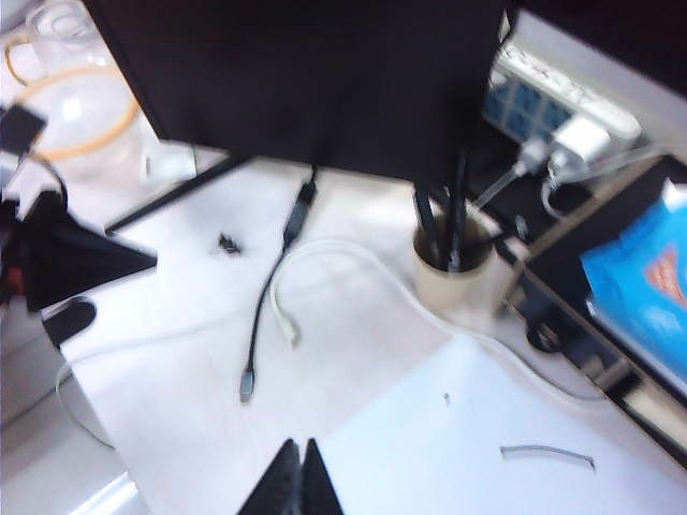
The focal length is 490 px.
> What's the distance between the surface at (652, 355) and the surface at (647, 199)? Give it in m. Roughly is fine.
Just about 0.15 meters.
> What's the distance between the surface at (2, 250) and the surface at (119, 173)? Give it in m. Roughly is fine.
Just about 0.35 meters.
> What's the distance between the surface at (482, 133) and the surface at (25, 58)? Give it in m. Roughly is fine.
Just about 0.70 meters.
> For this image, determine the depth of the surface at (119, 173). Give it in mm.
It's about 624 millimeters away.
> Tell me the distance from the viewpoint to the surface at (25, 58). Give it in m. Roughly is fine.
Close to 0.75 meters.
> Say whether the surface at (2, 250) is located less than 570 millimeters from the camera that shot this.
yep
